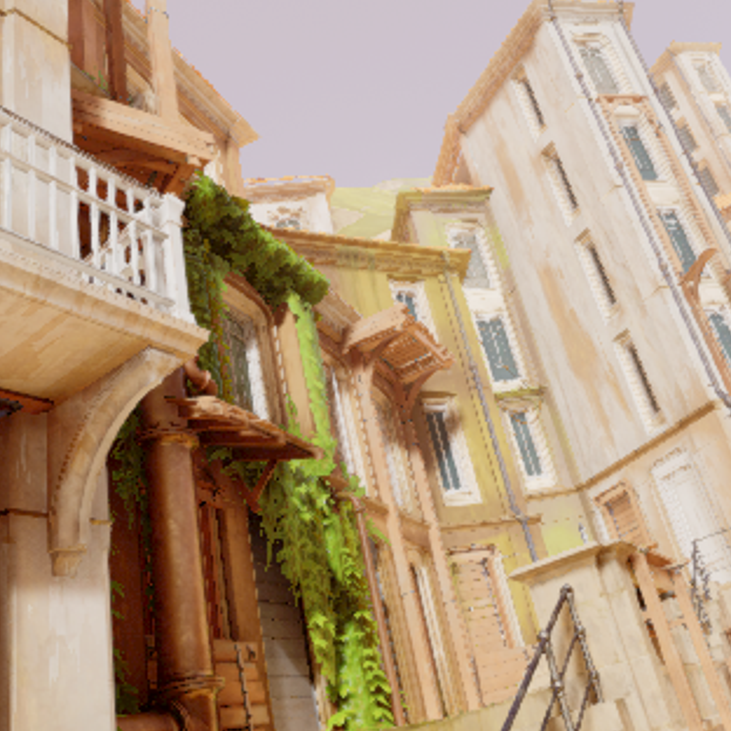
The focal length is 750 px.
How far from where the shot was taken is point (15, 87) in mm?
6845

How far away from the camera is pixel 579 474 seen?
23046mm

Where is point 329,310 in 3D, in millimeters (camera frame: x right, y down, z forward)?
(-677, -1181, 16710)

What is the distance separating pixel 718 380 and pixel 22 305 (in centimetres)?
1884

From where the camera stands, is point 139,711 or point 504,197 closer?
point 139,711

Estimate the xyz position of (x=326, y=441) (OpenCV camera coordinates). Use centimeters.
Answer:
(-60, 136, 1350)

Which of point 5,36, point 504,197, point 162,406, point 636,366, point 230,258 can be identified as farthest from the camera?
point 504,197

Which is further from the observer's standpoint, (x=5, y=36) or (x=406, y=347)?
(x=406, y=347)

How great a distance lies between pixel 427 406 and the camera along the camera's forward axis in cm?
2007

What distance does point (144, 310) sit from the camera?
15.7 feet

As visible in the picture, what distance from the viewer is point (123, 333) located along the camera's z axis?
472 centimetres

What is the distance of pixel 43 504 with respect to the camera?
5027mm

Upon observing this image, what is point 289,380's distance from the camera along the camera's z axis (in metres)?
14.3

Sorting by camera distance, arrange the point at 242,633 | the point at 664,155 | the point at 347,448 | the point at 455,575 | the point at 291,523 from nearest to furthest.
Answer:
the point at 242,633
the point at 291,523
the point at 347,448
the point at 455,575
the point at 664,155

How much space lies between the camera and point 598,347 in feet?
74.8

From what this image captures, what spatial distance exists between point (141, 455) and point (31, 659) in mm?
4579

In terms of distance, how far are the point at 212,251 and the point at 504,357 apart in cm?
1450

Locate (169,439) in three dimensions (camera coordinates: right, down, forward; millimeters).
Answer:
(-2163, 860, 9022)

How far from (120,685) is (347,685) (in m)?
5.00

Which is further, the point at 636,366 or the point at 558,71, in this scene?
the point at 558,71

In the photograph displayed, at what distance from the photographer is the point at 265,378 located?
14.1 m

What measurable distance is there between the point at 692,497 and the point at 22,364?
18.5 metres

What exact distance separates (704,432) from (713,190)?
34162 mm
